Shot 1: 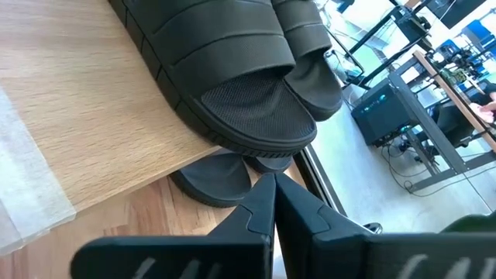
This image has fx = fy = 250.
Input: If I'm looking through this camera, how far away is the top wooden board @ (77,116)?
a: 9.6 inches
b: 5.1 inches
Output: b: 5.1 inches
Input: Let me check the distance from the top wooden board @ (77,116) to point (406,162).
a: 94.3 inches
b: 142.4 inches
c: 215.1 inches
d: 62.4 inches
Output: b: 142.4 inches
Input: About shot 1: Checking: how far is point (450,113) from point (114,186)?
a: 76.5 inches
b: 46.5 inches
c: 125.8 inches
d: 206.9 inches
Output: c: 125.8 inches
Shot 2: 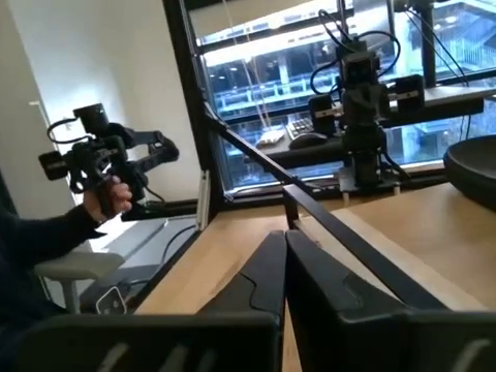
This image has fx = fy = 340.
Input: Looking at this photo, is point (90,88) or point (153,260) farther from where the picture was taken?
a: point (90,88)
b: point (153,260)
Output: a: point (90,88)
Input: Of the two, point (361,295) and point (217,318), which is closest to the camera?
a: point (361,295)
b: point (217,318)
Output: b: point (217,318)
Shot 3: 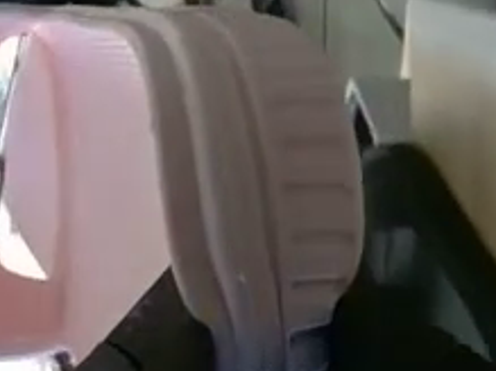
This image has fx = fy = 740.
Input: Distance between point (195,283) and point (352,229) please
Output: 0.8 inches
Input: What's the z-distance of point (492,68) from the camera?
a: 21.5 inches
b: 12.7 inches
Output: b: 12.7 inches
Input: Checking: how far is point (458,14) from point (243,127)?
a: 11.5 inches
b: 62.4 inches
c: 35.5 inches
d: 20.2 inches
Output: a: 11.5 inches
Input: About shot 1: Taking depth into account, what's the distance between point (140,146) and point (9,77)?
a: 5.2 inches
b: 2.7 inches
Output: b: 2.7 inches
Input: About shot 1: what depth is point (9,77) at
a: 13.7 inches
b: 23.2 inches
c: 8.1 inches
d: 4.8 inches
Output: d: 4.8 inches
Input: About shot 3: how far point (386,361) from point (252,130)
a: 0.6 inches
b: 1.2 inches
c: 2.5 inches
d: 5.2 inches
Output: b: 1.2 inches
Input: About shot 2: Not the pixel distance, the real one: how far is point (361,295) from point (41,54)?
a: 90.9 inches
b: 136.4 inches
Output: b: 136.4 inches
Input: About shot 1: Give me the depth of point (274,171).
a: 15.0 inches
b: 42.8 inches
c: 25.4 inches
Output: a: 15.0 inches
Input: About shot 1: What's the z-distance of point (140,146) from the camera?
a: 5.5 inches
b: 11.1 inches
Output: a: 5.5 inches
